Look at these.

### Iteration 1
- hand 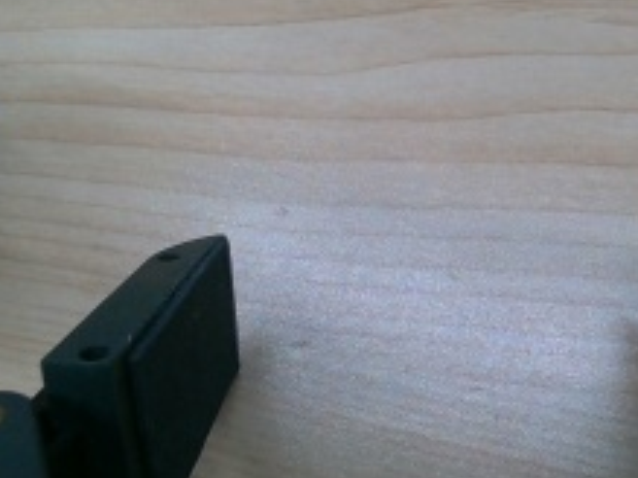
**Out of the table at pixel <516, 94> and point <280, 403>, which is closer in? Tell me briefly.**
Closer: point <280, 403>

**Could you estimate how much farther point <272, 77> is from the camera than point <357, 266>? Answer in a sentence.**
Point <272, 77> is 2.5 cm farther back.

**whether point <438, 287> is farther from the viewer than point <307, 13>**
no

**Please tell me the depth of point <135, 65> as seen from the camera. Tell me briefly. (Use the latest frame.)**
Somewhere near 14.3 cm.


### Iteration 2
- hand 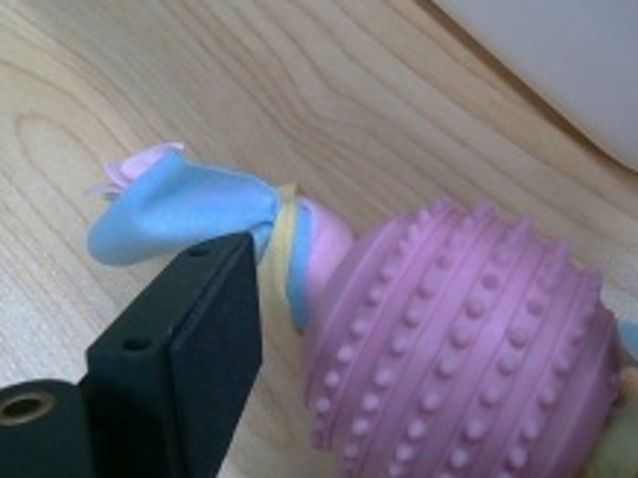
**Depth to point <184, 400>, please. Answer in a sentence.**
Point <184, 400> sits about 7.2 cm away.

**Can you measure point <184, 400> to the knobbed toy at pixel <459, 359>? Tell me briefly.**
Somewhere around 3.5 cm.

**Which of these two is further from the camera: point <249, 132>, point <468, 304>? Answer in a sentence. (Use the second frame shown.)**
That's point <249, 132>.

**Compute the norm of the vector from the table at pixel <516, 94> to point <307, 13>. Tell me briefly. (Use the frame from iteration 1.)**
Approximately 5.1 cm.


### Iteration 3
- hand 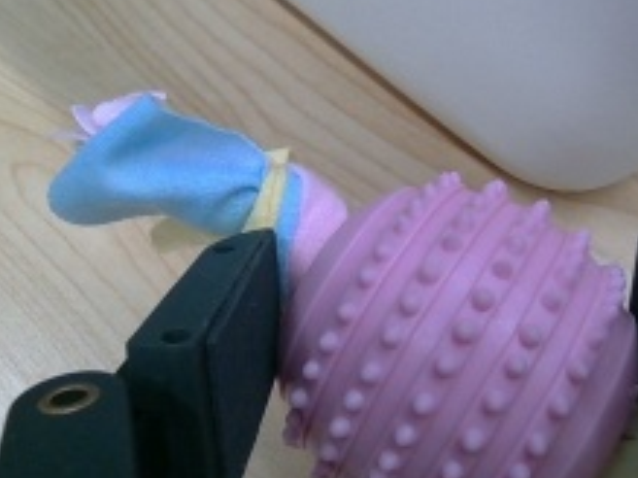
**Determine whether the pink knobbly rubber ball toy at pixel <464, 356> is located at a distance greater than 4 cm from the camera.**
yes

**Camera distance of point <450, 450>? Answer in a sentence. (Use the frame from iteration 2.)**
I'd estimate 8.3 cm.

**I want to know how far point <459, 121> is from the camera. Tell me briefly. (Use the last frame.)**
Looks like 18.3 cm.


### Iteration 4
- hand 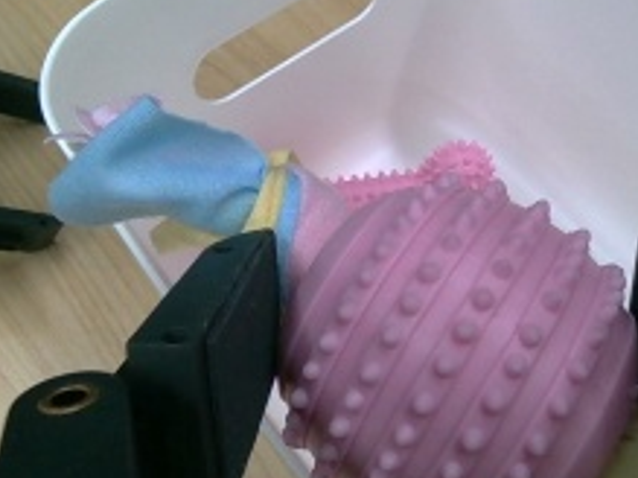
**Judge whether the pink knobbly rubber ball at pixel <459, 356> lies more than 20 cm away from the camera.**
no

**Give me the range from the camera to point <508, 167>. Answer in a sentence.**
I'd estimate 30.7 cm.

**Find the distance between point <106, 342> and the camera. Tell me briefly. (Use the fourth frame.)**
Somewhere near 29.8 cm.

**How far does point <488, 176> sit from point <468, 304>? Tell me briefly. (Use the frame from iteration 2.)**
Roughly 8.1 cm in a straight line.

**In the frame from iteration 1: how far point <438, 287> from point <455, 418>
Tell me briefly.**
Somewhere around 2.3 cm.

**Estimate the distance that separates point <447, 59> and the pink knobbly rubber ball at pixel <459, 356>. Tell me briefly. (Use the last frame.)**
~23.5 cm

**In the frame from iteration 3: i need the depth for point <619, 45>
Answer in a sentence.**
The depth is 12.9 cm.

